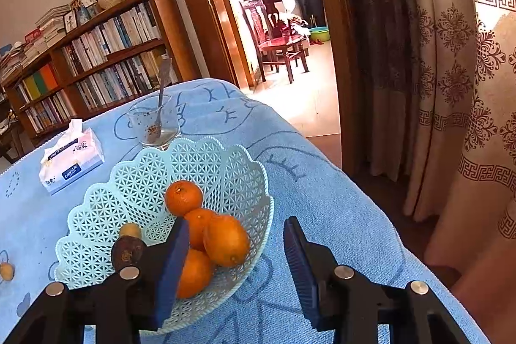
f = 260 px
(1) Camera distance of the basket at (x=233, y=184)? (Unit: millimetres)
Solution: About 255mm
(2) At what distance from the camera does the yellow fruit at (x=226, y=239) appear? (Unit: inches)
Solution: About 7.1in
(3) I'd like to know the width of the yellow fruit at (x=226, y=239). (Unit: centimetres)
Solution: About 3.4cm
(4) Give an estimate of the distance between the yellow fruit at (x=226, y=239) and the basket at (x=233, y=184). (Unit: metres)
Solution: About 0.081m
